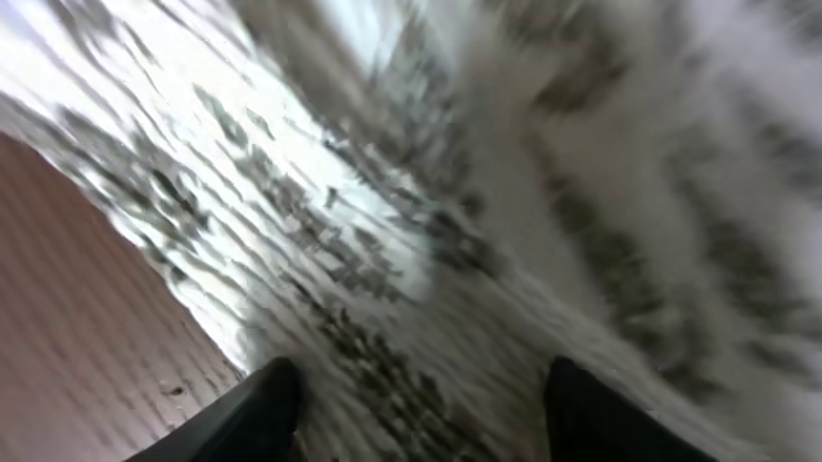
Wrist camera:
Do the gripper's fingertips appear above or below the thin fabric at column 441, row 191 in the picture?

below

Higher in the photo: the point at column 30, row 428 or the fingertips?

the fingertips

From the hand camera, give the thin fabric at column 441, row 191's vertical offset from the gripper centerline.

up: 35 mm

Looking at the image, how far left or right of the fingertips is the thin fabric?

right: 8 mm

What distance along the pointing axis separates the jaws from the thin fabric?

around 28 mm

